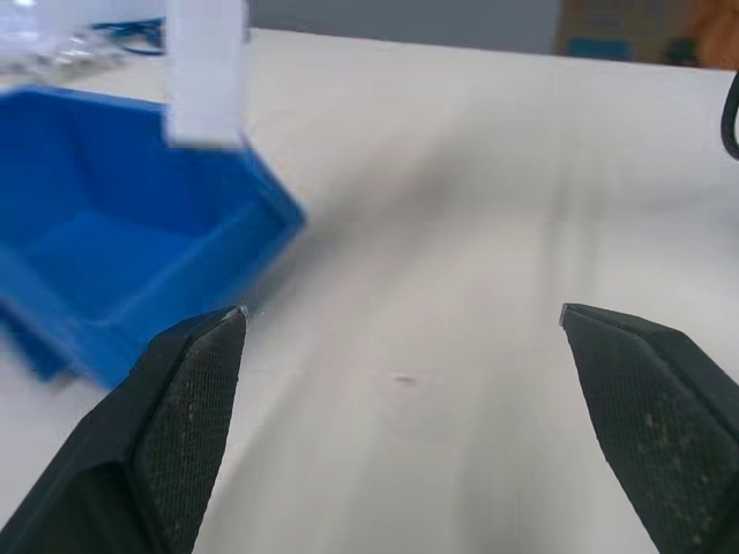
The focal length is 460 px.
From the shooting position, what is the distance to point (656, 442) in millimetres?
70

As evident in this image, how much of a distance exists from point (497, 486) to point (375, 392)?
0.194 feet

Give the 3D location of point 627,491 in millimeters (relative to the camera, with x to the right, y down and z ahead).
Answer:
(44, 36, 77)

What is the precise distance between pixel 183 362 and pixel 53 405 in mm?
156

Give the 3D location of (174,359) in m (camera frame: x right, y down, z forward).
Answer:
(-0.030, 0.013, 0.071)

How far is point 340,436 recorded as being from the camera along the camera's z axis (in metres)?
0.17

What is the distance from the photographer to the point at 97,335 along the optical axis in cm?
15.4

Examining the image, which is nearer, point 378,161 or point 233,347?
point 233,347

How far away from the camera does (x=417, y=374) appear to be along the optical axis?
192 millimetres

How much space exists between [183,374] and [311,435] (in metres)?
0.11

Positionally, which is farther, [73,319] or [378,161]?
[378,161]

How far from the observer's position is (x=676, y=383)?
0.216 ft

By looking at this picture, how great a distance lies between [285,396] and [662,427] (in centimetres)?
14.4

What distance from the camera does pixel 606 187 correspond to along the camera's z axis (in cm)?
30.8

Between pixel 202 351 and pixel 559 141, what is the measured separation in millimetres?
358

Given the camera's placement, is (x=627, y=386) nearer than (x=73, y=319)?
Yes

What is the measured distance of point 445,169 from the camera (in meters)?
0.34

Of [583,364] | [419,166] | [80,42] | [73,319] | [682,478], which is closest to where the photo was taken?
[682,478]

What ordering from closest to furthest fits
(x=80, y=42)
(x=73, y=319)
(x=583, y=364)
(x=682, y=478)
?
(x=682, y=478) < (x=583, y=364) < (x=73, y=319) < (x=80, y=42)

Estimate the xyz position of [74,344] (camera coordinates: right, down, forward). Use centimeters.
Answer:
(-10.0, 2.2, 15.3)

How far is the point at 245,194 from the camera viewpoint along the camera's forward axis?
22.3cm

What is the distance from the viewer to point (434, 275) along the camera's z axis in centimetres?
24.4

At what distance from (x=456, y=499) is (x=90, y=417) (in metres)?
0.12
